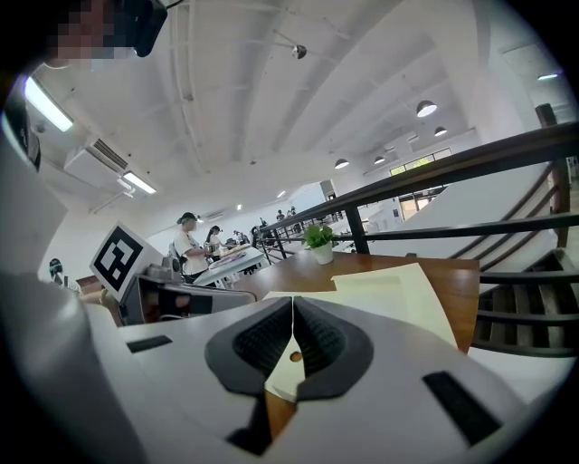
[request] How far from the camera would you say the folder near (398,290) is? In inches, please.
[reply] 10.2 in
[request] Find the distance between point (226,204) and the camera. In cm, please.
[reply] 397.3 cm
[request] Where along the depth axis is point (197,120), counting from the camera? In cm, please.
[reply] 187.1 cm
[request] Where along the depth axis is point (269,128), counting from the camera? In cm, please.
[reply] 310.1 cm
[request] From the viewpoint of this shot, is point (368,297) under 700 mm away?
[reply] yep
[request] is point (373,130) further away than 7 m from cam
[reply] nope
